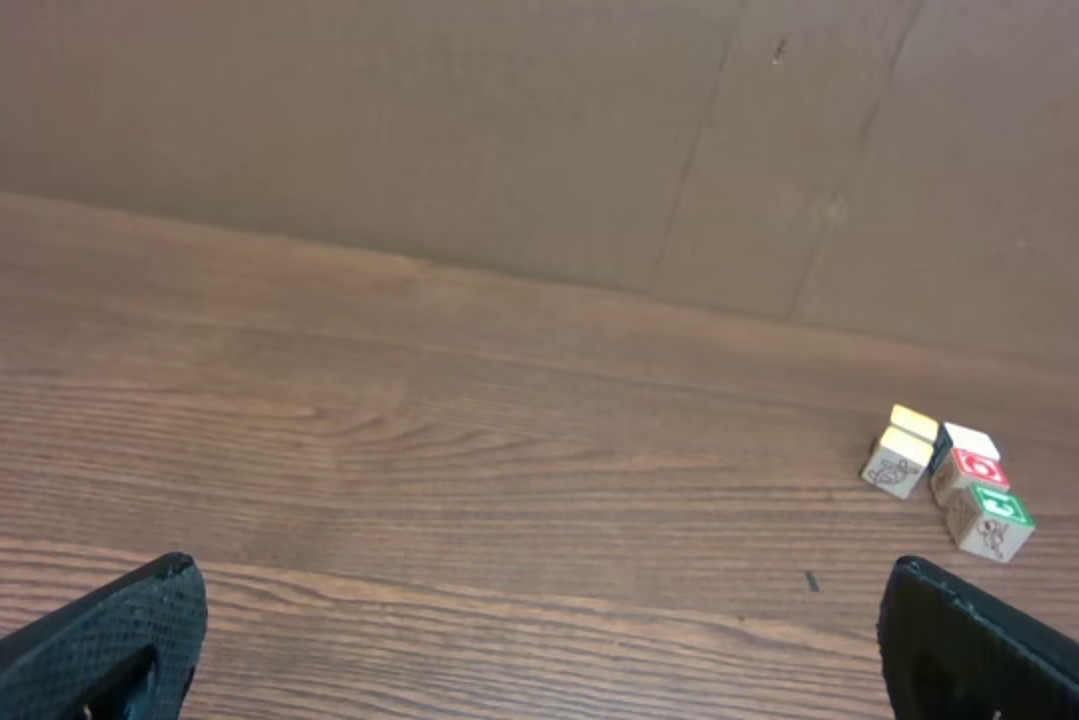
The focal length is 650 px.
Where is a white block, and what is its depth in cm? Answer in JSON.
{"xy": [986, 517], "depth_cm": 37.7}
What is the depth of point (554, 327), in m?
0.541
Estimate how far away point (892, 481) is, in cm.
42.3
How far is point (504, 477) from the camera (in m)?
0.370
